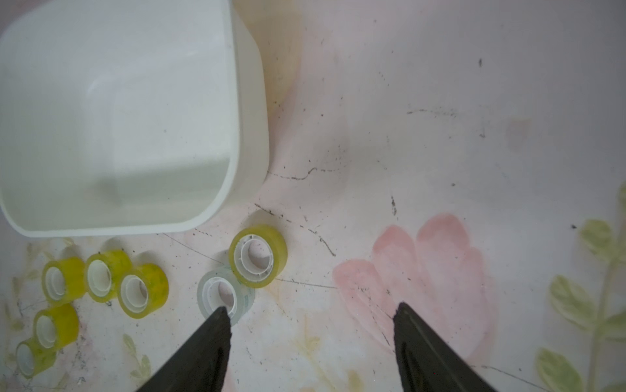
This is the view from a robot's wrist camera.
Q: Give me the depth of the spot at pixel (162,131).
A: 23 centimetres.
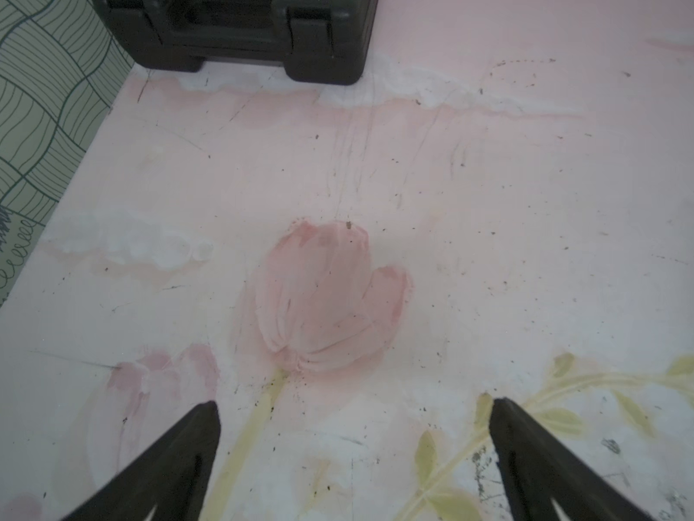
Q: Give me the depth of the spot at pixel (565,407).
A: 18 centimetres.
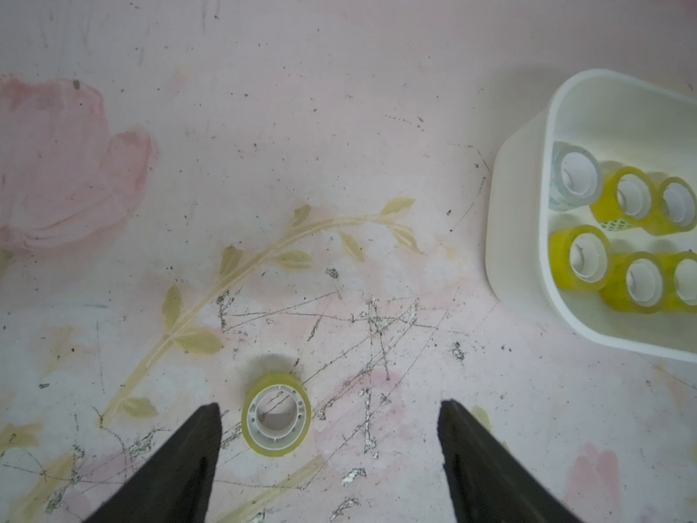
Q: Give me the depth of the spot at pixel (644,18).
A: 31 centimetres.
